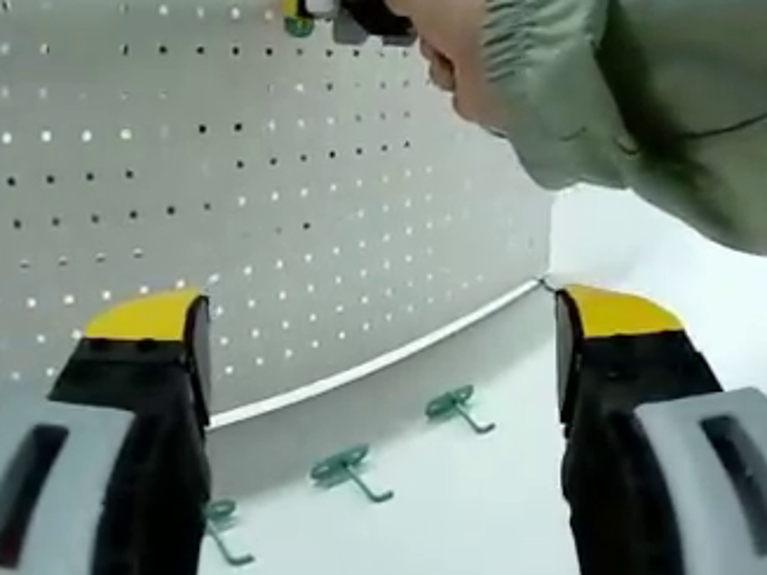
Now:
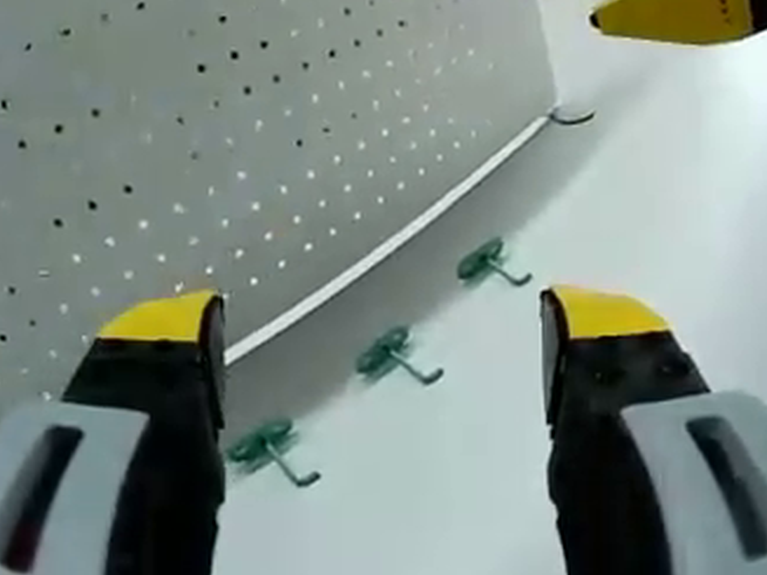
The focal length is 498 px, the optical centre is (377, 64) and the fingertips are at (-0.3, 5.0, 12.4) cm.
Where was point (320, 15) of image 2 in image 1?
[333, 115]
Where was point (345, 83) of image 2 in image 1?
[346, 190]
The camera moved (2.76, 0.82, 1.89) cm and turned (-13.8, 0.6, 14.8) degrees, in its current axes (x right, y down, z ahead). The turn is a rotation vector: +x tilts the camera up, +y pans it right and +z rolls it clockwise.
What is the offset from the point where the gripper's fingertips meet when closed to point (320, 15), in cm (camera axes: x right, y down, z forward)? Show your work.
In image 1: (333, 115)
Lens distortion: small
With the camera's turn undone = (333, 115) rotated by (13.8, -0.6, -14.8) degrees = (327, 6)
Shift in y = 6 - 15 = -9 px, too small to triangulate
Estimated depth ≈ 37.2 cm
Right of the camera = (x - centre x) · depth / focal length = (320 - 377) · 37.2 / 498 = -4.3 cm
Down from the camera = (y - centre y) · depth / focal length = (15 - 64) · 37.2 / 498 = -3.7 cm
Offset = (right, down, depth) - fingertips = (-4.3, -3.7, 37.2) - (-0.3, 5.0, 12.4) = (-4.0, -8.7, 24.8) cm
Between the fingers? no
